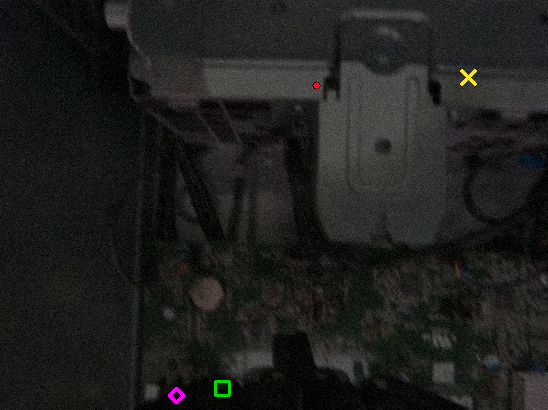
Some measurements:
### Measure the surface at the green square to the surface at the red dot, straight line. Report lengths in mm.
~108 mm

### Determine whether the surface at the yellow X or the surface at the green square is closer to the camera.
the surface at the green square

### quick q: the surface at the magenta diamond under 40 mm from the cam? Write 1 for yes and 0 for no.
0

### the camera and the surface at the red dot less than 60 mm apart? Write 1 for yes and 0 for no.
0

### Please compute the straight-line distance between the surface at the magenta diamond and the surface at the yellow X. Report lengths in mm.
~146 mm

